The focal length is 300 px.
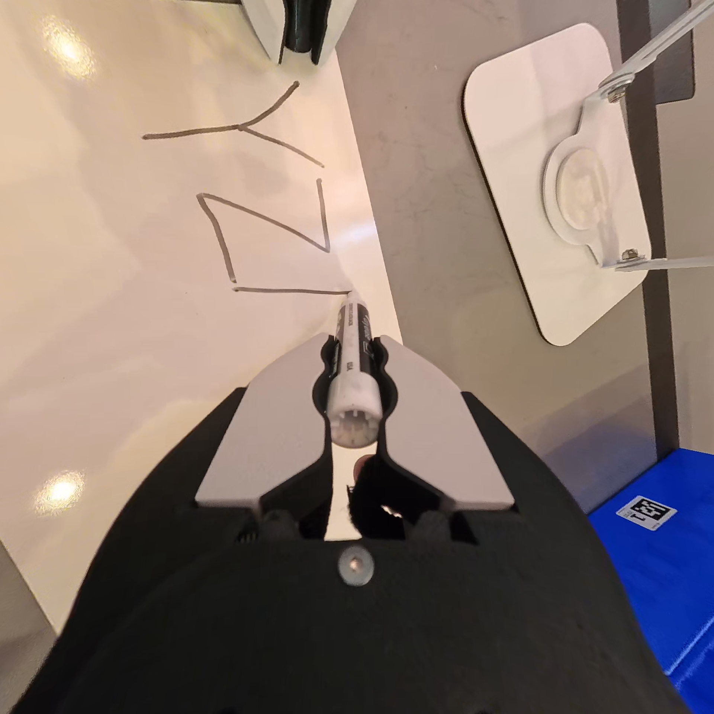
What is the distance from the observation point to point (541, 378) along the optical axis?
0.266m

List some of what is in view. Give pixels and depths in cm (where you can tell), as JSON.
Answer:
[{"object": "newest stroke", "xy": [289, 290], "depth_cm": 17.7}, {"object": "white rounded plate", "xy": [522, 135], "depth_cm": 22.8}, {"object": "clear bracket", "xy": [587, 200]}, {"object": "grey table", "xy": [425, 193], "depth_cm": 20.6}, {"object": "whiteboard", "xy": [115, 270], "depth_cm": 14.6}, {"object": "blue box", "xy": [656, 560], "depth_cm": 24.5}]

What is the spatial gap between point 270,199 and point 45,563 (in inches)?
8.53

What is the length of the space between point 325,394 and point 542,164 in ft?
0.872

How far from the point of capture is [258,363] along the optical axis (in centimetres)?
17.5

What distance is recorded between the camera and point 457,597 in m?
0.046

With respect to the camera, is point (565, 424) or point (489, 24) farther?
point (565, 424)

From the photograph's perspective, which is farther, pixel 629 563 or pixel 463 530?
pixel 629 563

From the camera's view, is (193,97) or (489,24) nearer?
(193,97)

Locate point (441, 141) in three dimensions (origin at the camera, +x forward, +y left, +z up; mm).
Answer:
(207, -58, 149)

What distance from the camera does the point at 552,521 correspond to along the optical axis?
60mm

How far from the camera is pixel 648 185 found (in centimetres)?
29.6

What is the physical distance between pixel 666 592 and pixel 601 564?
0.282 metres

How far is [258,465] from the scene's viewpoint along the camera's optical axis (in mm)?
70

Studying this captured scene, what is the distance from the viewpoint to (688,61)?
0.986 feet

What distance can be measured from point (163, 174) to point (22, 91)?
0.056m

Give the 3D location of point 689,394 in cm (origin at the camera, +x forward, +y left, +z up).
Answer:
(36.3, -40.3, -4.6)

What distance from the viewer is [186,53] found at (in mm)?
148
